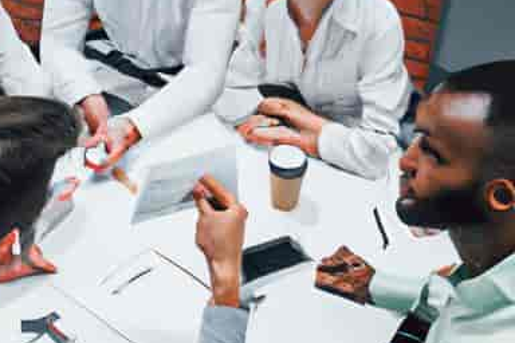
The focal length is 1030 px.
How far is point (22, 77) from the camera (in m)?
2.218
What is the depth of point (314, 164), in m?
1.917
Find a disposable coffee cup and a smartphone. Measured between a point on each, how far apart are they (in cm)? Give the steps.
Disposable coffee cup: pixel (286, 176), depth ≈ 175.2 cm
Smartphone: pixel (270, 263), depth ≈ 168.7 cm
Difference across the image ≈ 14.4 cm
Depth difference = 175.2 - 168.7 = 6.5 cm
Straight-line distance = √(difference across the image² + depth difference²) = √(14.4² + 6.5²) = 15.8 cm
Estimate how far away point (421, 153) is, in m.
1.486
